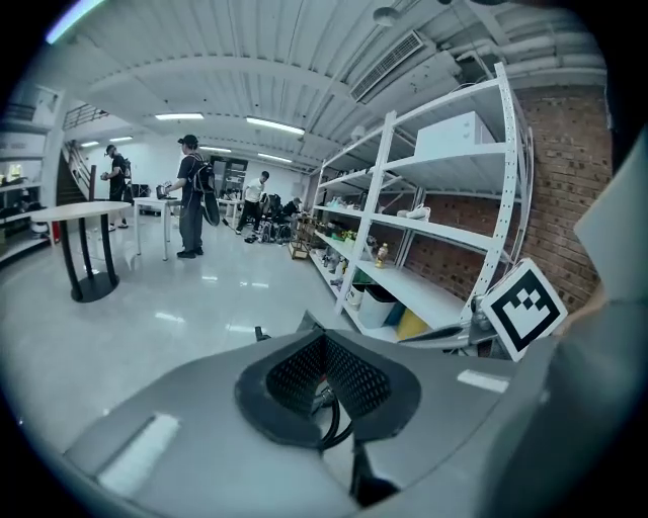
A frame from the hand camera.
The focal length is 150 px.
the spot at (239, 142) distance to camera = 4.12 m
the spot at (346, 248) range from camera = 1.74 m
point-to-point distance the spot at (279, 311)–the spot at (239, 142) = 5.78 m
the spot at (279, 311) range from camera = 1.32 m
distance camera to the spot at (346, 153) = 1.91 m
